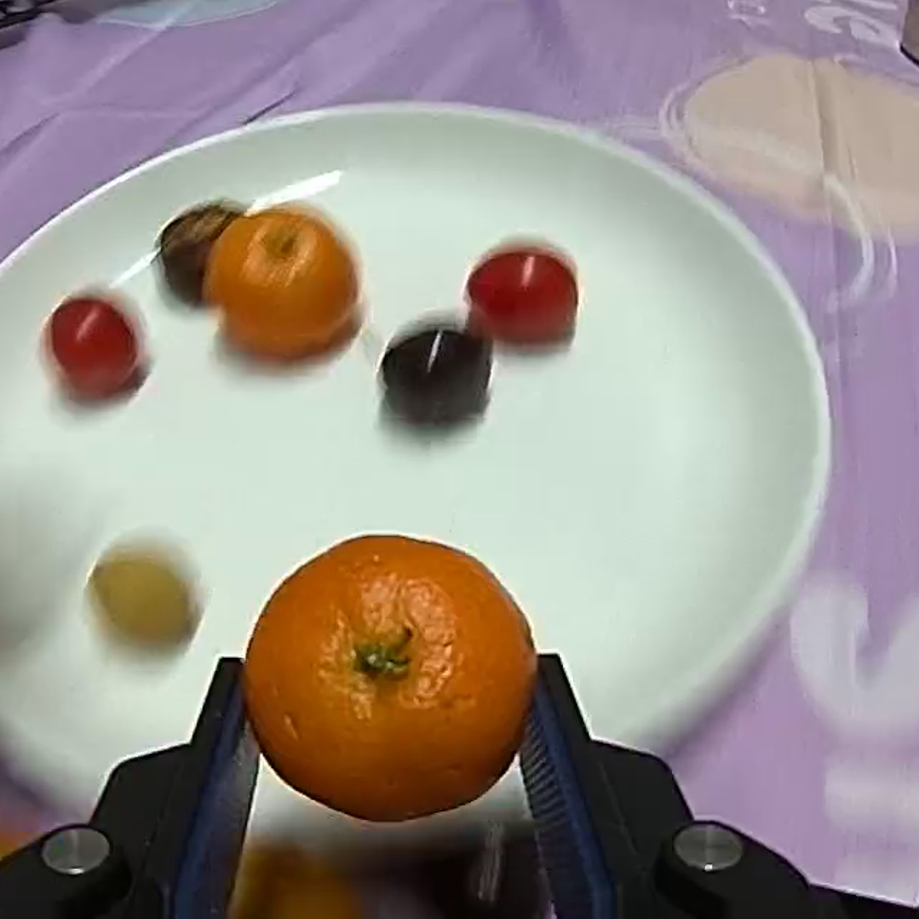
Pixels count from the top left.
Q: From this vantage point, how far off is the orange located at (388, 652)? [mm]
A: roughly 103 mm
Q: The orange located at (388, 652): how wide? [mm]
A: roughly 36 mm
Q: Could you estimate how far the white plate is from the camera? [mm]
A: roughly 229 mm
